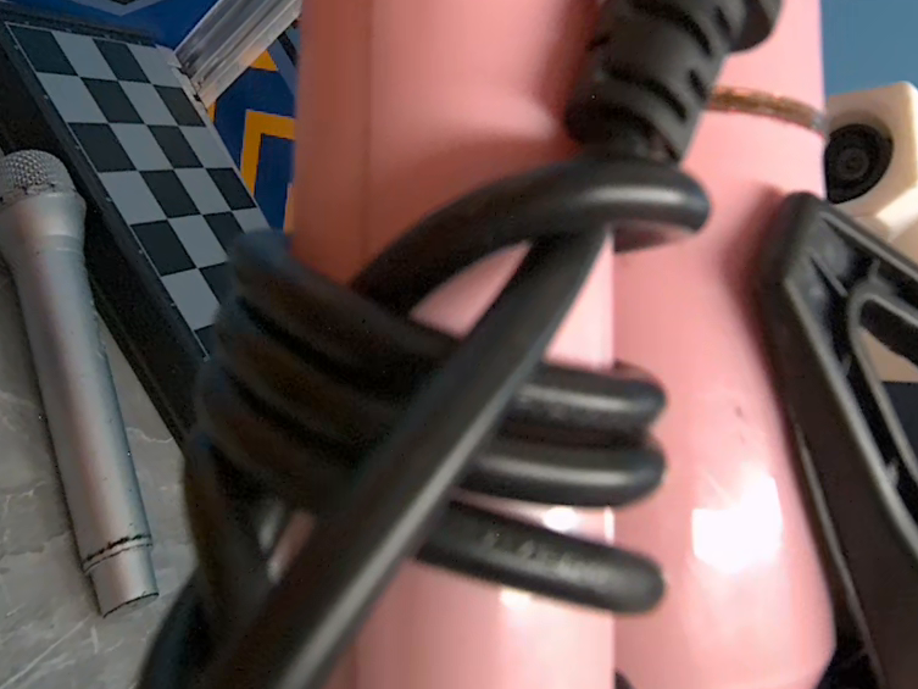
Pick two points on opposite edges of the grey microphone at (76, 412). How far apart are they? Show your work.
Actual span ≈ 22.7 cm
Endpoints: (25, 150), (115, 608)
Span in pixels = √((115 − 25)² + (608 − 150)²) = 467 px
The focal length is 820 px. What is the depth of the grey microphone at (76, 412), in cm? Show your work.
Distance from the camera = focal length × actual span / span in pixels = 820 × 22.7 / 467 = 39.9 cm
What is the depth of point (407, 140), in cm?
7.3
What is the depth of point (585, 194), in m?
0.067
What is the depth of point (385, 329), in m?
0.067
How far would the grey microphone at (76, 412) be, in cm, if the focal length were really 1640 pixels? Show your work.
Distance from the camera = focal length × actual span / span in pixels = 1640 × 22.7 / 467 = 79.7 cm
